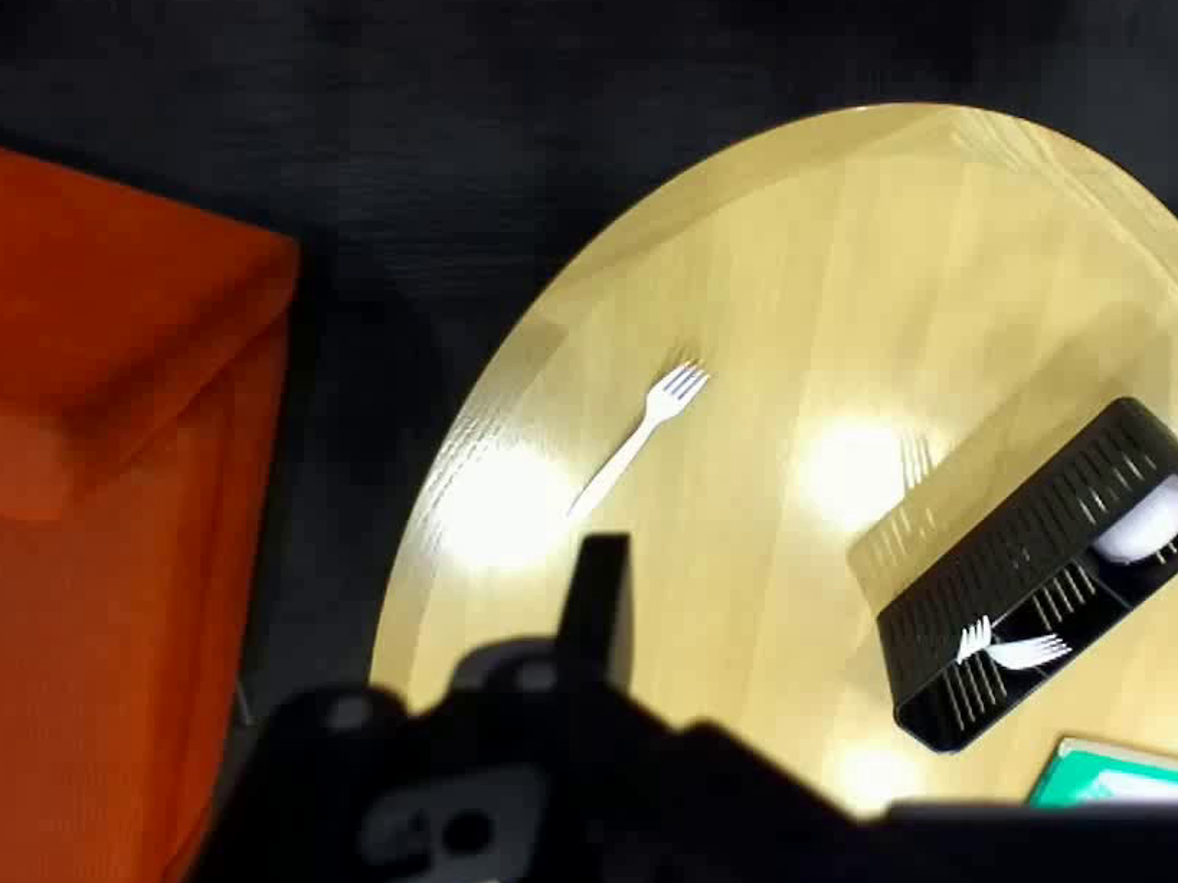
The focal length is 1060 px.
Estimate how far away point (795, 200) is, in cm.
66.7
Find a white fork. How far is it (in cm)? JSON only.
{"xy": [671, 391], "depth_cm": 71.8}
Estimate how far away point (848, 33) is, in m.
1.135
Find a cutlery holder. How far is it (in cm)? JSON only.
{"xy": [1024, 571], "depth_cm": 69.0}
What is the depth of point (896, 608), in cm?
78.9
